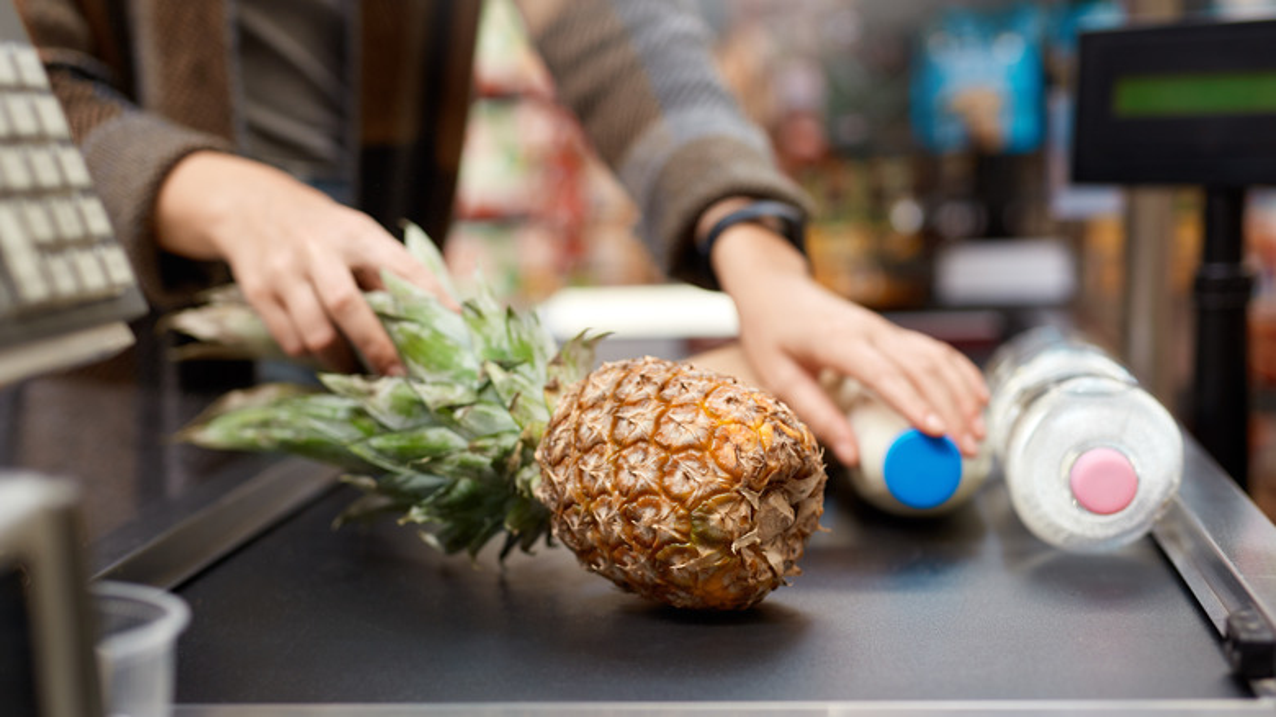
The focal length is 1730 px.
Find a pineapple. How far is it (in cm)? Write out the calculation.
Location: (550, 452)
Endpoints: (172, 324), (820, 511)
Span in the image = √((820 − 172)² + (511 − 324)²) = 674 px
Physical span ≈ 29.9 cm
Distance from the camera = focal length × physical span ÷ span in the image = 1730 × 29.9 ÷ 674 = 76.7 cm
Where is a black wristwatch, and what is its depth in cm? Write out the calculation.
Location: (763, 216)
Endpoints: (696, 243), (804, 218)
Span in the image = √((804 − 696)² + (243 − 218)²) = 111 px
Physical span ≈ 6.5 cm
Distance from the camera = focal length × physical span ÷ span in the image = 1730 × 6.5 ÷ 111 = 101.3 cm
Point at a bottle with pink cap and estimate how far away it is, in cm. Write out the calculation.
Location: (1078, 442)
Endpoints: (1016, 336), (1137, 537)
Span in the image = √((1137 − 1016)² + (537 − 336)²) = 235 px
Physical span ≈ 10.8 cm
Distance from the camera = focal length × physical span ÷ span in the image = 1730 × 10.8 ÷ 235 = 79.5 cm
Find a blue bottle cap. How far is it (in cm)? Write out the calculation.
Location: (923, 468)
Endpoints: (884, 462), (961, 477)
Span in the image = √((961 − 884)² + (477 − 462)²) = 78 px
Physical span ≈ 3.8 cm
Distance from the camera = focal length × physical span ÷ span in the image = 1730 × 3.8 ÷ 78 = 84.3 cm
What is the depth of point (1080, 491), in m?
0.784
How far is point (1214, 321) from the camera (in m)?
1.029
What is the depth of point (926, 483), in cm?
83.9
